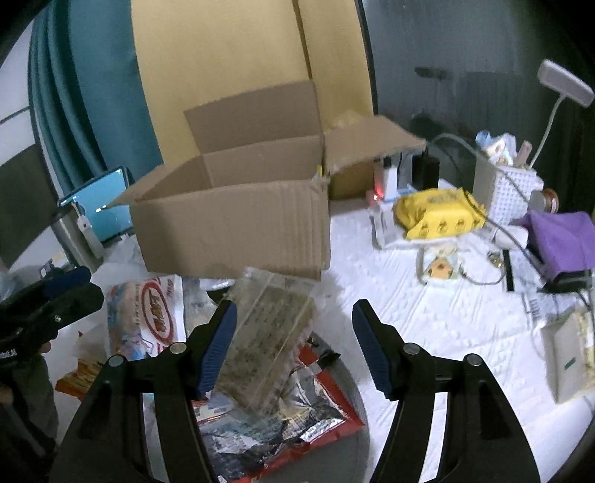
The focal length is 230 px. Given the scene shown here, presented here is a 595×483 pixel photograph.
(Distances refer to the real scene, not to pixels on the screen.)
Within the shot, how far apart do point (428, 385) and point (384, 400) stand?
0.446 ft

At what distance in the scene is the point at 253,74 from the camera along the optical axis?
32.7 centimetres

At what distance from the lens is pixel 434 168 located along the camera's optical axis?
1.088 ft

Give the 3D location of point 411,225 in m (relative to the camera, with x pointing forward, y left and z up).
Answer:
(0.276, -0.156, 0.023)

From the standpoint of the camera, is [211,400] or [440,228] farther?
[440,228]

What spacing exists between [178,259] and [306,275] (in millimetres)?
169

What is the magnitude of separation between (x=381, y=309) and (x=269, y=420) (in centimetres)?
16.2

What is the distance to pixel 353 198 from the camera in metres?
0.443

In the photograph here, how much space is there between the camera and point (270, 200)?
0.226 metres

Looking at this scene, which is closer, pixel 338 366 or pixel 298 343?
pixel 298 343

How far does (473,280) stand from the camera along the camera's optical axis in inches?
8.68

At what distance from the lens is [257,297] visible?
19.0cm

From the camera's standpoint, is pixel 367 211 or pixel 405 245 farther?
pixel 367 211

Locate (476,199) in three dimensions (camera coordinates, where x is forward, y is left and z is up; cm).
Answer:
(31.3, -33.0, 7.8)

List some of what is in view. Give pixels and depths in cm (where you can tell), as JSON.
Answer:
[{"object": "lamp", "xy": [565, 81]}, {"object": "open cardboard box", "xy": [234, 230], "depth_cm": 24.5}, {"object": "red foil bag", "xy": [297, 420], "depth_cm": 12.1}, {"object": "white basket", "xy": [510, 189]}, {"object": "purple cloth", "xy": [561, 237]}, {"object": "yellow pack", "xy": [439, 215], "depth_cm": 24.9}]

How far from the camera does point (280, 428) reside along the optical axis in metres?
0.116

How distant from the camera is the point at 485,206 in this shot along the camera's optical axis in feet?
0.913

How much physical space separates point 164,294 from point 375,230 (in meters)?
0.288
